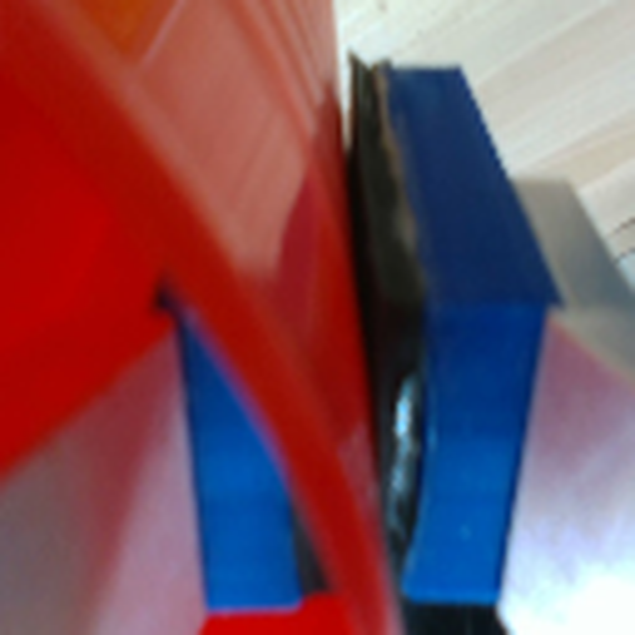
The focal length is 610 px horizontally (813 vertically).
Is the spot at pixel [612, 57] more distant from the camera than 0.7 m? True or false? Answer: false
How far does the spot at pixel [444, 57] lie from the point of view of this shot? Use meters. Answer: Maybe 0.43 m.
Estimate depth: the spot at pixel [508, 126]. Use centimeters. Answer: Roughly 46 cm.
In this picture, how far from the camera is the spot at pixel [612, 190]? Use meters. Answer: Somewhere near 0.49 m.
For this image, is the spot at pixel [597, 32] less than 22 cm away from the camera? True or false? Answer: false
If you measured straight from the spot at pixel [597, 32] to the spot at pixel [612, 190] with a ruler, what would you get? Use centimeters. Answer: 10 cm or so.
